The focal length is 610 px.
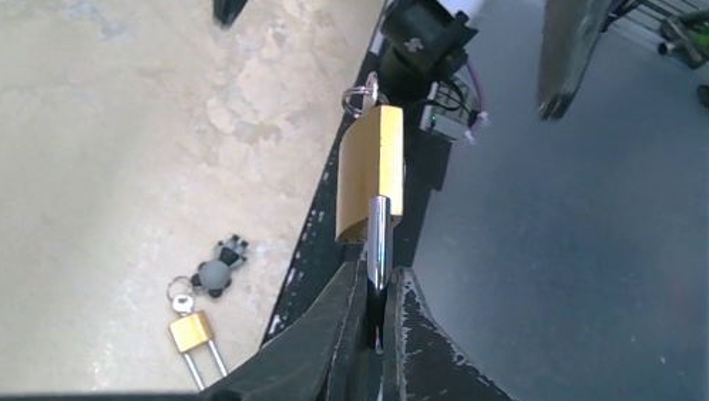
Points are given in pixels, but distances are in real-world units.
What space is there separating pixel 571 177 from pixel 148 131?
475 millimetres

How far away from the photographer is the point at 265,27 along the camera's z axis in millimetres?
683

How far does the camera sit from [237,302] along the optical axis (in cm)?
55.7

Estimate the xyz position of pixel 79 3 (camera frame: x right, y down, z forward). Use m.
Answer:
(-0.273, -0.197, 0.626)

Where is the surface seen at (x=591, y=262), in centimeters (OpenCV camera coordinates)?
(27.1, 7.1, 68.0)

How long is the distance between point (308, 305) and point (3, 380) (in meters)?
0.24

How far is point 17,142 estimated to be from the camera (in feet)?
1.83

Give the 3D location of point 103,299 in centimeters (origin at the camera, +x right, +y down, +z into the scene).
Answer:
(-20.5, 8.1, 52.7)

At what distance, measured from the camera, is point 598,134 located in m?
0.76

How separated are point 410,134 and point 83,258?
1.122 ft

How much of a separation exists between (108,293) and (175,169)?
0.13m

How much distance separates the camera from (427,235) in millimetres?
631

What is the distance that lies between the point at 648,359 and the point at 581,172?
228 millimetres

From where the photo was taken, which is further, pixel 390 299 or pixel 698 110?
pixel 698 110

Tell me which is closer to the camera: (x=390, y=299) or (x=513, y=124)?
(x=390, y=299)

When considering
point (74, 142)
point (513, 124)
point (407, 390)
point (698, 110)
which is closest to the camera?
point (407, 390)

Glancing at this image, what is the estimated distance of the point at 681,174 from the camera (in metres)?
0.78

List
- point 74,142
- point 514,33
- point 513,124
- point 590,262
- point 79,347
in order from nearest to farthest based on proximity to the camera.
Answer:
1. point 79,347
2. point 74,142
3. point 590,262
4. point 513,124
5. point 514,33

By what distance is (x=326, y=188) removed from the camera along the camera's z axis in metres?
0.62

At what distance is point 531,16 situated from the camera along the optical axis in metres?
0.81

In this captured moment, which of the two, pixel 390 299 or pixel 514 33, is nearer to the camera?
pixel 390 299

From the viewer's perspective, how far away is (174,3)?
660 mm

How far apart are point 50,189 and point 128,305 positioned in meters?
0.12
